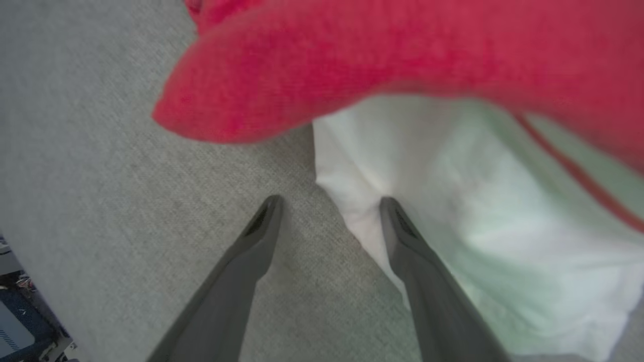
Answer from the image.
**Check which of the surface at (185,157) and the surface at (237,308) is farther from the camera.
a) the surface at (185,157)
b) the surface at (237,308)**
a) the surface at (185,157)

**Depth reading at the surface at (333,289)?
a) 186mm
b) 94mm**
b) 94mm

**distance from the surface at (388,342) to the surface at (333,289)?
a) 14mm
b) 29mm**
b) 29mm

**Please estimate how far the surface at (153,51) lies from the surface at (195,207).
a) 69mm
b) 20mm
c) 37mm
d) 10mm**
a) 69mm

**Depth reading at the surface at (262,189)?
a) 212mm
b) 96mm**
b) 96mm

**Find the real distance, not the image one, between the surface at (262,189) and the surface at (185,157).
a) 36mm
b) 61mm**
a) 36mm

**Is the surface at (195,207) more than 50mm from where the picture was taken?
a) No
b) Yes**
b) Yes

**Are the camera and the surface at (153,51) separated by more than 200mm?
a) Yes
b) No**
b) No

